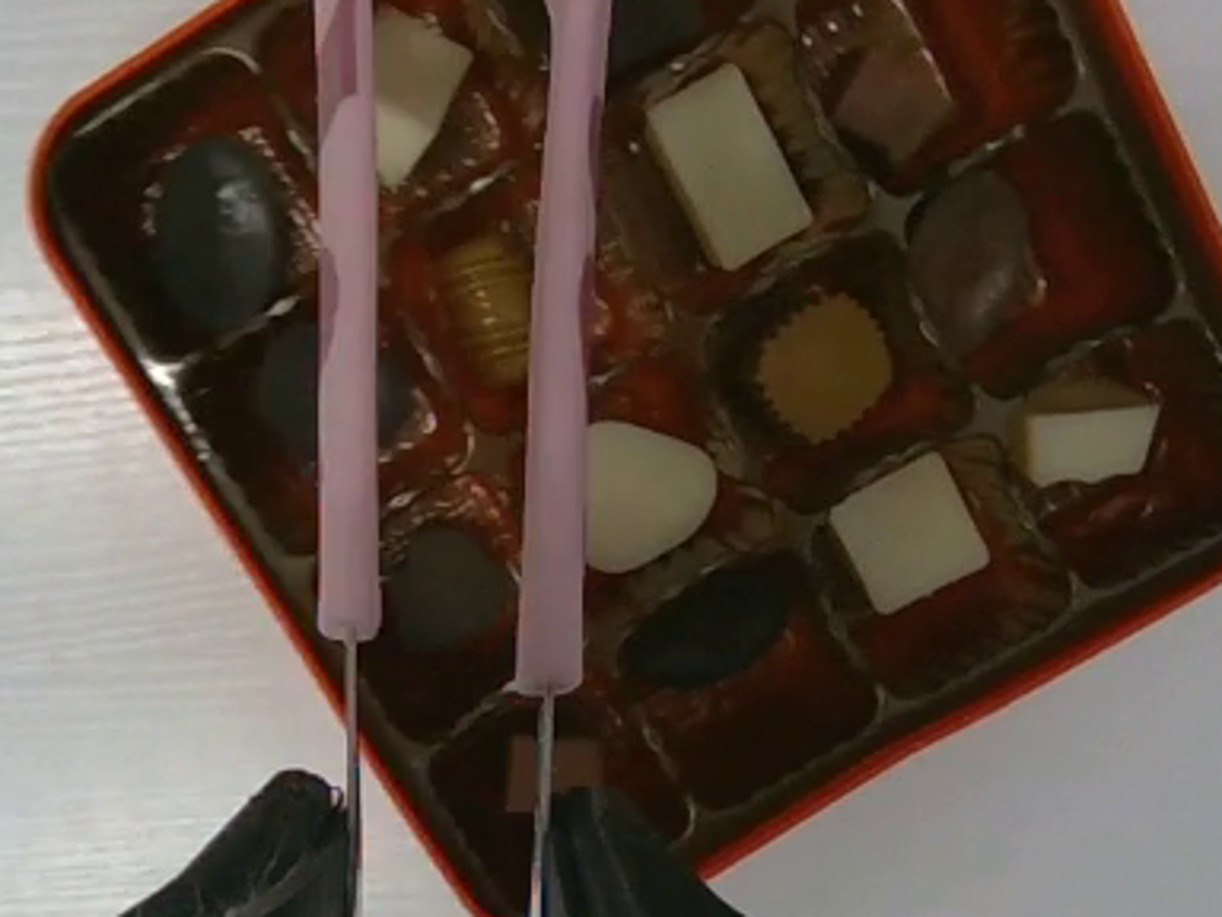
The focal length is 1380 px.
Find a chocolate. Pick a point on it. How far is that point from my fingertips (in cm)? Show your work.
Where the fingertips would meet: pixel (446, 790), depth ≈ 14.9 cm
Chocolate: pixel (727, 160), depth ≈ 27.3 cm
Forward = object depth − fingertip depth = 27.3 − 14.9 = 12.4 cm
Right of the fingertips ≈ 5.4 cm
Down from the fingertips ≈ -11.0 cm
Distance = √(forward² + right² + down²) = √(12.4² + 5.4² + (-11.0)²) = 17.4 cm
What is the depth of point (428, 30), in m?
0.257
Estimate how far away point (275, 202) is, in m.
0.264
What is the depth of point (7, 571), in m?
0.307
